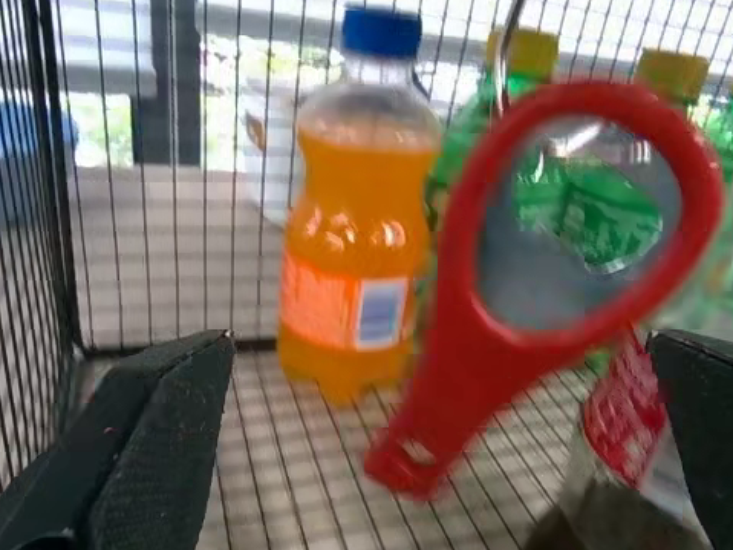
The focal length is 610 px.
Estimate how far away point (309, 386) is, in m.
0.28
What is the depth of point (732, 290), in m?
0.14
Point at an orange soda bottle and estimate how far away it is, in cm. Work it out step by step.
Pixel: (355, 244)
Endpoints: (339, 404), (382, 9)
Apparent size = √((382 - 339)² + (404 - 9)²) = 397 px
Actual size ≈ 16.7 cm
Depth = focal length · actual size / apparent size = 610 · 16.7 / 397 = 25.7 cm
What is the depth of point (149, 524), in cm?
6.6
